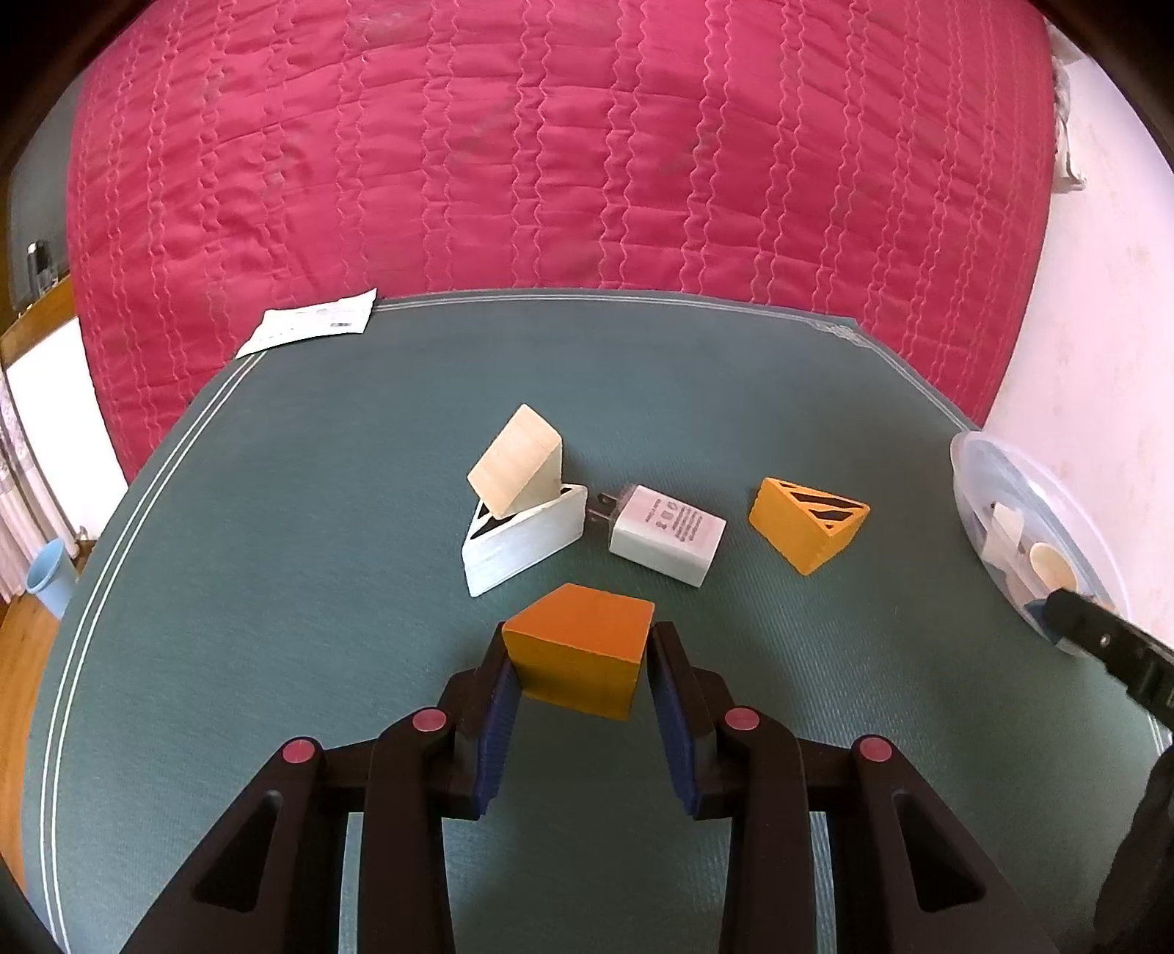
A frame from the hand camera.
Q: Is the orange block more than 2 centimetres in width?
A: Yes.
Q: Identify the one closer to the camera: the green mat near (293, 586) or the quilted pink bedspread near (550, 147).
A: green mat
Q: What's the z-distance of the bare wood wedge near (513, 457) from the camera? [cm] Digits only.
A: 16.8
Q: Which lies at the greater depth: the orange wedge near (808, 525) or the printed paper slip?
A: printed paper slip
Q: Need to know the nearer one: the white charger or the orange block.
A: orange block
Q: The white charger near (668, 533) from the orange wedge near (808, 525), distance? [cm] Digits only.
A: 6.5
